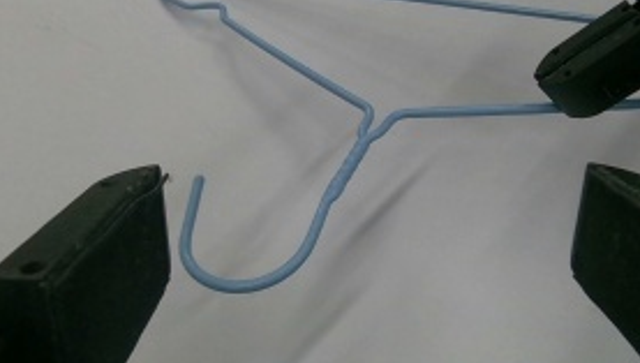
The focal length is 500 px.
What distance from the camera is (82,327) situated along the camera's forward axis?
69mm

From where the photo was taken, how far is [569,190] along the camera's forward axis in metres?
0.24

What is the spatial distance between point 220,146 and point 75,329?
192mm

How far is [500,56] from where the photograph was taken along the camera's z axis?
0.30 m

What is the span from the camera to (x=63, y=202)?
23.4 centimetres

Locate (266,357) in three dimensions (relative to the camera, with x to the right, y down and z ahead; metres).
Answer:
(-0.020, 0.067, 0.194)

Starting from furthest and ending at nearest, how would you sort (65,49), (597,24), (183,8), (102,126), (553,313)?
(183,8) → (65,49) → (102,126) → (553,313) → (597,24)

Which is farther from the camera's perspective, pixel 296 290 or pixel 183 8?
pixel 183 8

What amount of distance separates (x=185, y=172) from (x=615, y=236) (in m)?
0.20

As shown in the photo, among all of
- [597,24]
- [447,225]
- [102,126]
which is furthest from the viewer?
[102,126]

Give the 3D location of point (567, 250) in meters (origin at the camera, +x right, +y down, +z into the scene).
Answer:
(0.109, 0.031, 0.222)

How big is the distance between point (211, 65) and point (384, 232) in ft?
0.47

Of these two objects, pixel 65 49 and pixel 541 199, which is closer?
pixel 541 199

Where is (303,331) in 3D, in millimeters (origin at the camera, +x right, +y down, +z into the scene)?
(-6, 59, 200)

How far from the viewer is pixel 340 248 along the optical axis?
8.72 inches

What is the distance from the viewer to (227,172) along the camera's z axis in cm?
24.5

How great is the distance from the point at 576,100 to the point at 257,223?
0.460 feet

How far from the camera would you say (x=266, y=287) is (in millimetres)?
210

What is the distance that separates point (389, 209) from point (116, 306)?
0.17m

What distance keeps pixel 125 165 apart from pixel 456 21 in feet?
0.71

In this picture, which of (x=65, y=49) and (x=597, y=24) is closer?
(x=597, y=24)

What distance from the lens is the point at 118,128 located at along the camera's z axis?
10.28 inches

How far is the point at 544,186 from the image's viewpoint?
0.24 meters
